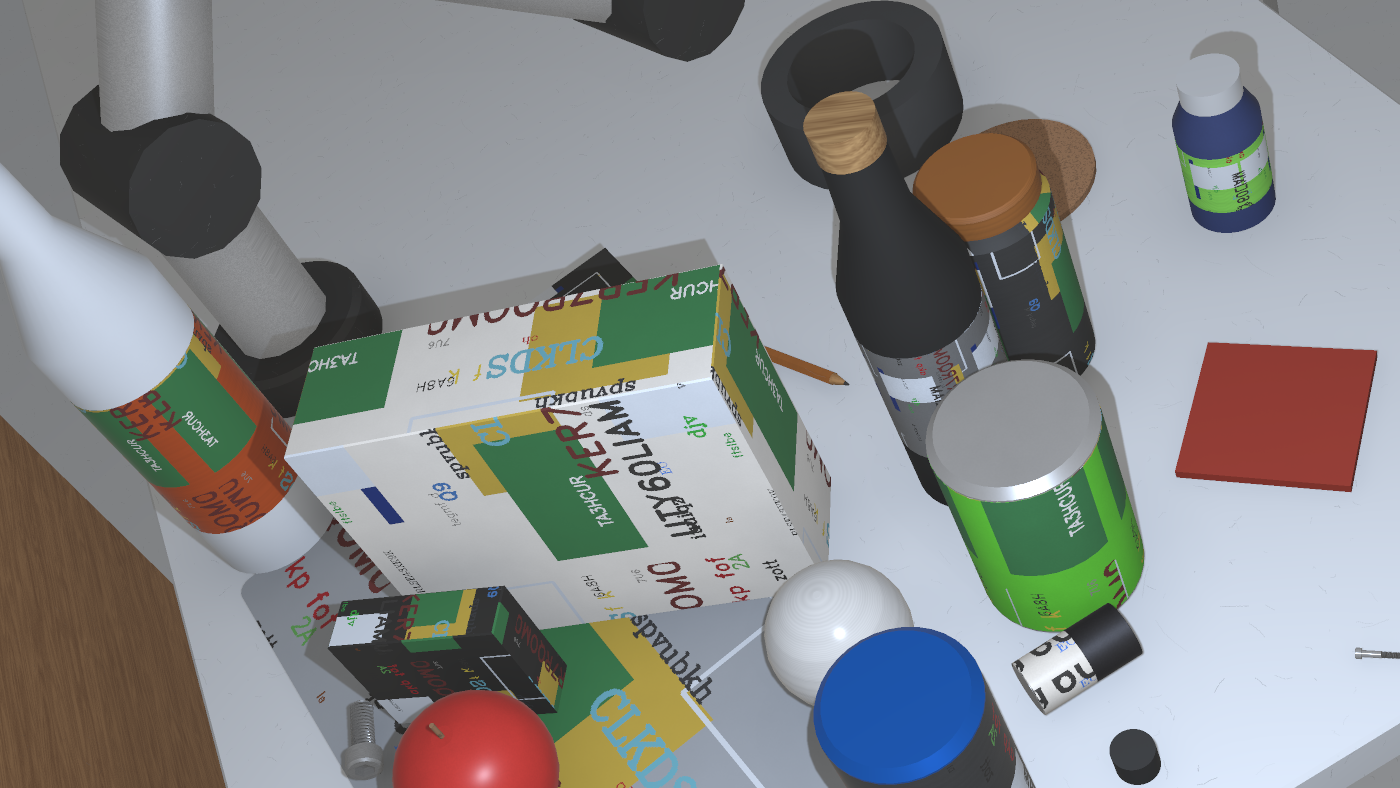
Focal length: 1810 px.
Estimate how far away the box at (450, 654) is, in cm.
86.2
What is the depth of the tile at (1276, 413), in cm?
80.1
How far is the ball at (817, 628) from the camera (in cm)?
79.2
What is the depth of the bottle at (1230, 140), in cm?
84.3
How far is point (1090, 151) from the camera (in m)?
0.98
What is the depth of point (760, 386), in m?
0.82
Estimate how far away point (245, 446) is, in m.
0.95
